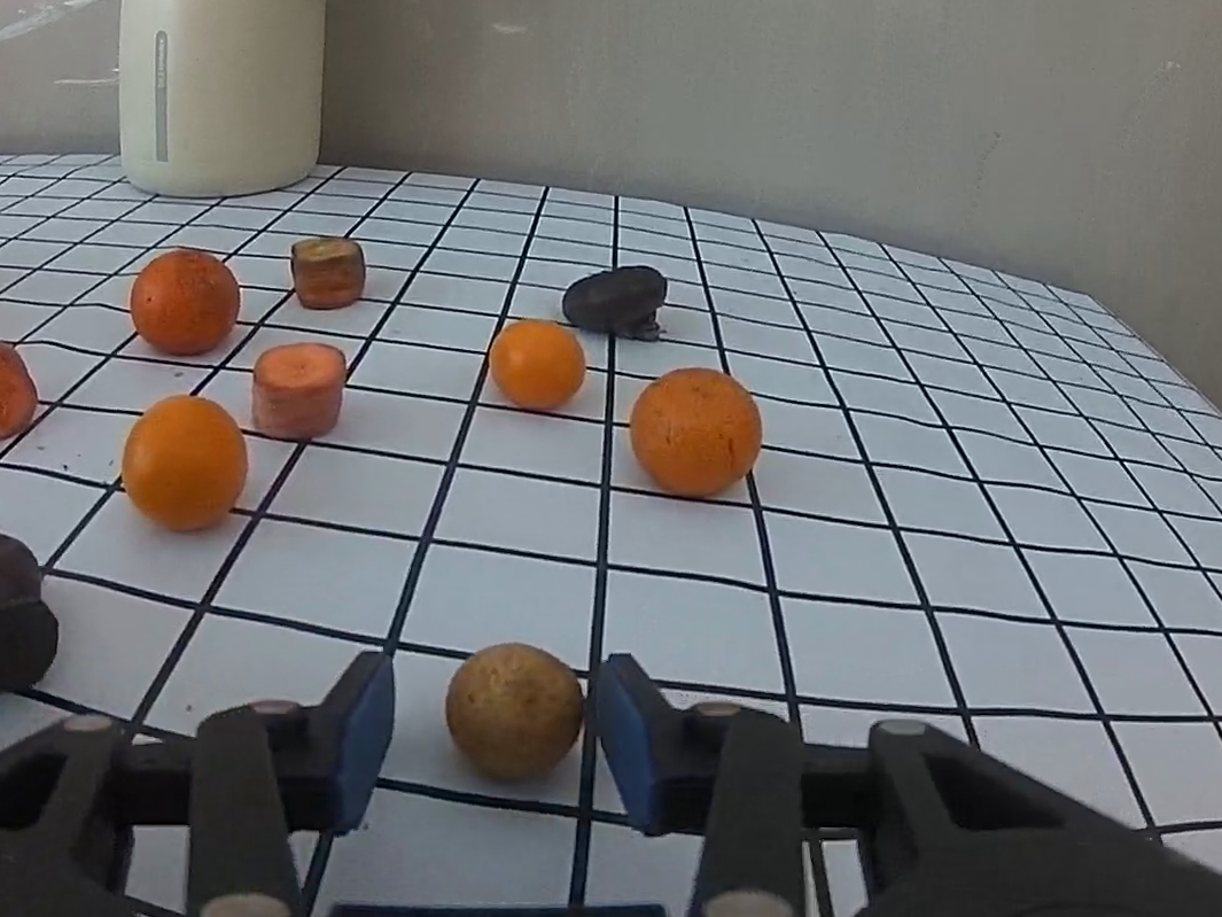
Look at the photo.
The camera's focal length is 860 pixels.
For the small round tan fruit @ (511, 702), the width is 2.6 cm.
